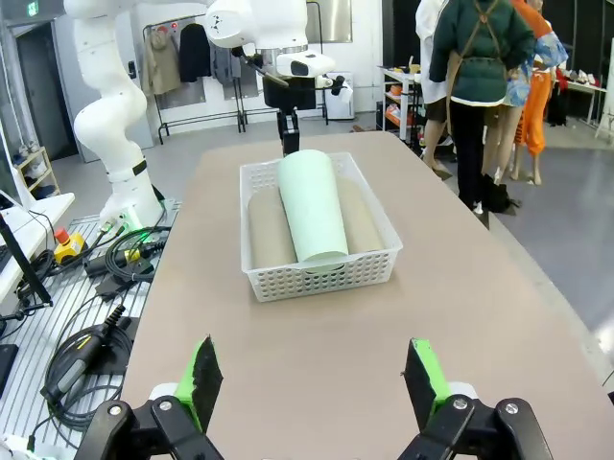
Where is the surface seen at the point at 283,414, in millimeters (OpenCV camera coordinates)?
(-27, 184, 343)

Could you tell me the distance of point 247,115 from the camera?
12.209ft

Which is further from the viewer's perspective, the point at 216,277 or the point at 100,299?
the point at 100,299

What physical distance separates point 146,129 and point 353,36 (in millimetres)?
2484

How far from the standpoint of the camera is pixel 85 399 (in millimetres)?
494

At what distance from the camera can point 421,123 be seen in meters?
2.776

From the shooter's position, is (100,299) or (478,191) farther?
(478,191)

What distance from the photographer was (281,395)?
362 millimetres

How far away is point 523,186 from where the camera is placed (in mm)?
2435

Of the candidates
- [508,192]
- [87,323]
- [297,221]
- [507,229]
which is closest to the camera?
[297,221]

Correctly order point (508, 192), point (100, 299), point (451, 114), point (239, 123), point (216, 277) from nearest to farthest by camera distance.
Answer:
point (216, 277), point (100, 299), point (451, 114), point (508, 192), point (239, 123)

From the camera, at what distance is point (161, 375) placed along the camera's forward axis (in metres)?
0.386

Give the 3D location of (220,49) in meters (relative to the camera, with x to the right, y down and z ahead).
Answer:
(-0.912, -1.999, 3.140)

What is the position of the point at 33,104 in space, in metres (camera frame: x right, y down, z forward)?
(-3.498, -1.752, 3.172)

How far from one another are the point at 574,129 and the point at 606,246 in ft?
10.077

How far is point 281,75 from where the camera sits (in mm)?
495

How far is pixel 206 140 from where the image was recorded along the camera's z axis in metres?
3.475

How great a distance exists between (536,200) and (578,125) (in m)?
3.260

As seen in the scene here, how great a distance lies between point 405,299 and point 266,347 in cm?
20.0

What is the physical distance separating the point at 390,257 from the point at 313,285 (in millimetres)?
111

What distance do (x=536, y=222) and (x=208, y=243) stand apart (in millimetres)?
2238

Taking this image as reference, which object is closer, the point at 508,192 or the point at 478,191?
the point at 478,191

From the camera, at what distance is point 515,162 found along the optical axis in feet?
8.099
